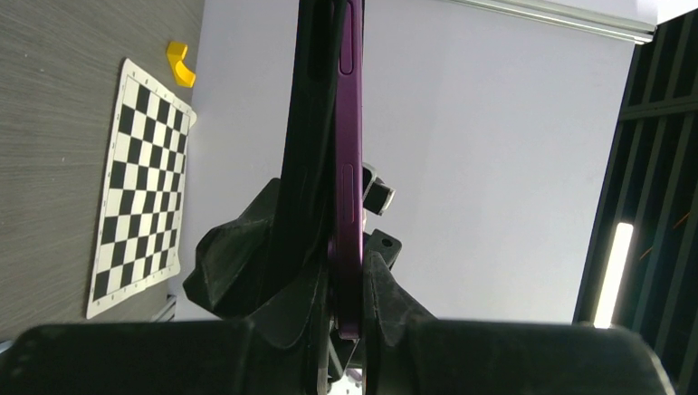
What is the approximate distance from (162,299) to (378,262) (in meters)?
0.769

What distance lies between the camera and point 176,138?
71.5 centimetres

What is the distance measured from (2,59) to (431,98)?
706mm

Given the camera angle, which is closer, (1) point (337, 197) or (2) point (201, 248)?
(1) point (337, 197)

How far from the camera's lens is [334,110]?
11.7 cm

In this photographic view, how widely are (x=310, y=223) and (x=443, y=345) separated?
0.093m

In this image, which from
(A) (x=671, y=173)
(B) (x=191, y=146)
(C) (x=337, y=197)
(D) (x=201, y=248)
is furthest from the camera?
(A) (x=671, y=173)

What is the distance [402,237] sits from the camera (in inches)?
34.18

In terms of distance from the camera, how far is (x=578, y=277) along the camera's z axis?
91.2cm

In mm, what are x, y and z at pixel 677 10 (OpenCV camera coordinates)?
(650, -370, 774)

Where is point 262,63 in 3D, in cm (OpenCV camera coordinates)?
(-17.7, -27.4, 80.9)

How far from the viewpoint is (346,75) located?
11.6cm

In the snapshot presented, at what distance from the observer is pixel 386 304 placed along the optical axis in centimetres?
8.6

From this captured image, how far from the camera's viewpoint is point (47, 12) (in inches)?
13.98

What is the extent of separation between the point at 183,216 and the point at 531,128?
78.3 cm

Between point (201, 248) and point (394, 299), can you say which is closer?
point (394, 299)

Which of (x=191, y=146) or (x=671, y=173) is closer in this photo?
(x=191, y=146)

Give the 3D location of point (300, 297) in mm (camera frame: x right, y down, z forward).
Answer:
(-11, 24, 91)

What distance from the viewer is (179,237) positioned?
0.812 meters

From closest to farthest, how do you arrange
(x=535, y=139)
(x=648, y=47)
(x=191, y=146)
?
(x=191, y=146), (x=535, y=139), (x=648, y=47)

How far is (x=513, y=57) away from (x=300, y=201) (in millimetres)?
870

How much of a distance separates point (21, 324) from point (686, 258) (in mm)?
2448

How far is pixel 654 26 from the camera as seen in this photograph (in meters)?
0.846
